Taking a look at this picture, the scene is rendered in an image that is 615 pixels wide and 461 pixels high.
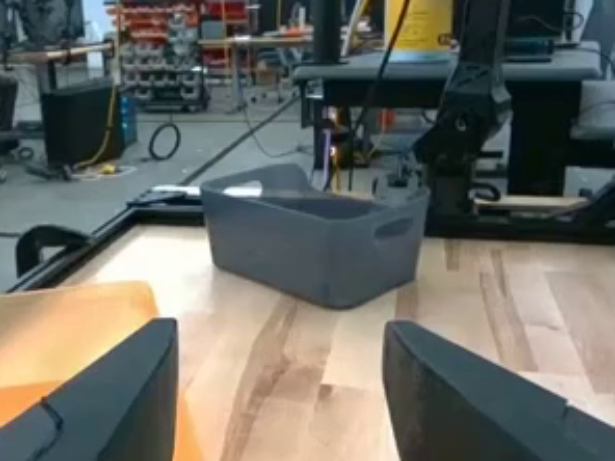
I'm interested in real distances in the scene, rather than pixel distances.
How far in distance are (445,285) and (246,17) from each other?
410.4cm

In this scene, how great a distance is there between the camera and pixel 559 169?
3.706ft

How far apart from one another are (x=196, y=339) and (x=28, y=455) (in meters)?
0.50

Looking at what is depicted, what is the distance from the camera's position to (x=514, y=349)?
0.55m

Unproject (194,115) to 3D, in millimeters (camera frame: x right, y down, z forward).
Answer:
(-811, -815, 4698)

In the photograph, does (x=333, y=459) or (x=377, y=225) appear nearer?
(x=333, y=459)

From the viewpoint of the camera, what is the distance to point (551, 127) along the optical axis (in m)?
1.11

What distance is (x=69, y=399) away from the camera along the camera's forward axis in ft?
0.24

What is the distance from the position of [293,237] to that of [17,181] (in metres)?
3.42

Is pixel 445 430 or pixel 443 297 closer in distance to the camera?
pixel 445 430

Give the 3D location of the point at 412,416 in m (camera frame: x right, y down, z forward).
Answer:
(0.014, 0.026, 0.096)

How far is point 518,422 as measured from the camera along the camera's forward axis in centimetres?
7.4

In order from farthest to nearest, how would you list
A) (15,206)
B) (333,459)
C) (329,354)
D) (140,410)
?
1. (15,206)
2. (329,354)
3. (333,459)
4. (140,410)

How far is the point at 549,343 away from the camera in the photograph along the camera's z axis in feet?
1.83

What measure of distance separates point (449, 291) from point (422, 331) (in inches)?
22.02

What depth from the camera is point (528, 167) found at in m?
1.14

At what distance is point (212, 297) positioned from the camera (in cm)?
62.7

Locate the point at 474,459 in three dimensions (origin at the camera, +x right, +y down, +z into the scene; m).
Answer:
(0.019, 0.026, 0.080)

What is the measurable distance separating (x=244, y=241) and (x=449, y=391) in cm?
58.0

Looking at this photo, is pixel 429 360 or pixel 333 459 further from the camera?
pixel 333 459

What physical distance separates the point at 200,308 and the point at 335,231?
14.4 cm

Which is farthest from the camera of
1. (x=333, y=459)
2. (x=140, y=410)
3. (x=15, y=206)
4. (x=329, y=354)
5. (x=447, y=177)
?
(x=15, y=206)

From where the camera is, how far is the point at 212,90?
4638 millimetres
